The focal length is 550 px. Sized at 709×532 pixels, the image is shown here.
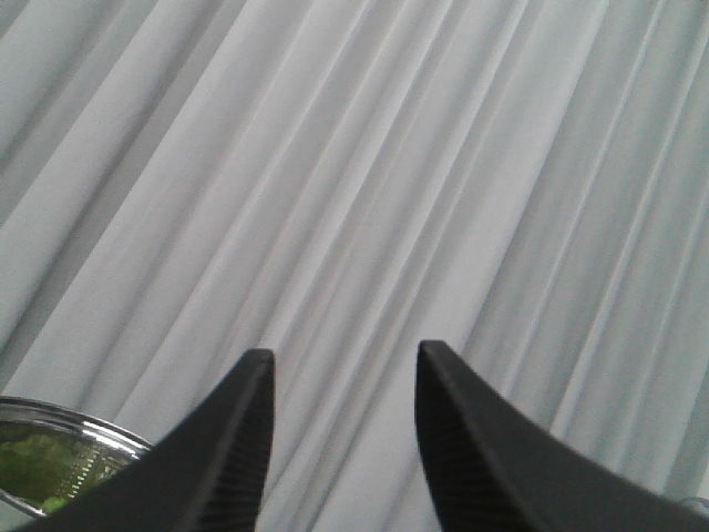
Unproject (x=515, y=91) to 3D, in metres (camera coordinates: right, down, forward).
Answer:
(0.330, -0.283, 1.028)

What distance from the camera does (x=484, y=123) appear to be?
3.156 ft

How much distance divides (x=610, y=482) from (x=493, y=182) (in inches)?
35.52

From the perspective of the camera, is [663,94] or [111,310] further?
[663,94]

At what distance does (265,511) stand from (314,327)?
0.274 m

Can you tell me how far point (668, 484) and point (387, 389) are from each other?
22.26 inches

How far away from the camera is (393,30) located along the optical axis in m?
0.976

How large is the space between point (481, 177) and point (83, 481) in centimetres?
71.5

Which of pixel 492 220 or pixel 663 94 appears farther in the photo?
pixel 663 94

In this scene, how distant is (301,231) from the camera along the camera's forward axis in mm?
854

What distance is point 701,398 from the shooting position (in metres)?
1.083

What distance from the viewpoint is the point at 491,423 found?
3.27 inches

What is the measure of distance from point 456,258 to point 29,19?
27.99 inches

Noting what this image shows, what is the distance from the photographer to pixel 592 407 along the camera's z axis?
3.172 feet

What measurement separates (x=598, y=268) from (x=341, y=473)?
22.73 inches

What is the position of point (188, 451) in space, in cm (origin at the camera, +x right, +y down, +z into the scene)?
(-2.1, 2.9, 7.6)

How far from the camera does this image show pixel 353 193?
33.66 inches

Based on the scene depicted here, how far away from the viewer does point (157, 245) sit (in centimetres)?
79.8

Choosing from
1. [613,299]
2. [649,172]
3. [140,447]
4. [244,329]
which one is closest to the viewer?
[140,447]

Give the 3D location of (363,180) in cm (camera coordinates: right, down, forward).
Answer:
(3.9, -9.8, 86.0)

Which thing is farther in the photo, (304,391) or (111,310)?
(304,391)

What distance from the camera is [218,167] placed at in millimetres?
829

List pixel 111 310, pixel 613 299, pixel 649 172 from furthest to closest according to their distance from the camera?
pixel 649 172 > pixel 613 299 > pixel 111 310
